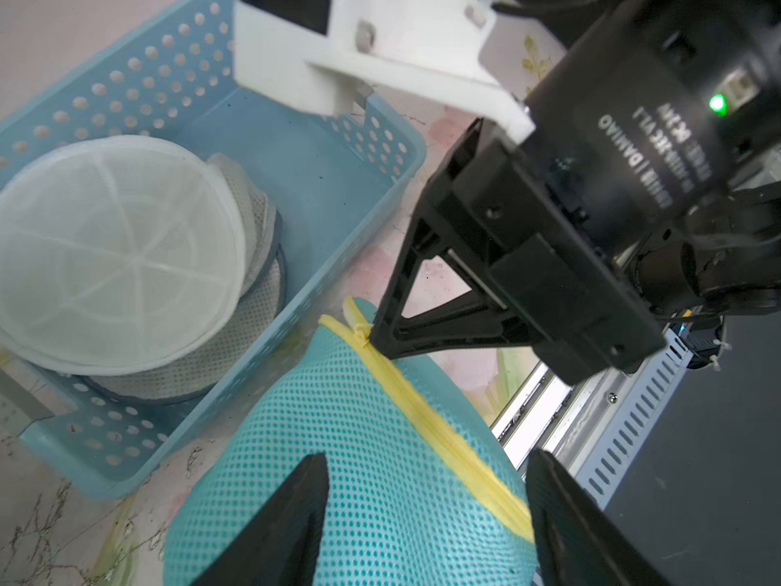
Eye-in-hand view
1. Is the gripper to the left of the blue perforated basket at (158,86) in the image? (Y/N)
N.
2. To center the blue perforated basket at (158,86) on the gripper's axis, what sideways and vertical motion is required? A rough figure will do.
Move 0.22 metres to the left and 0.10 metres up.
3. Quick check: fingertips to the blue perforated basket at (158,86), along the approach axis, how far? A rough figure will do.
Roughly 0.25 metres ahead of the tips.
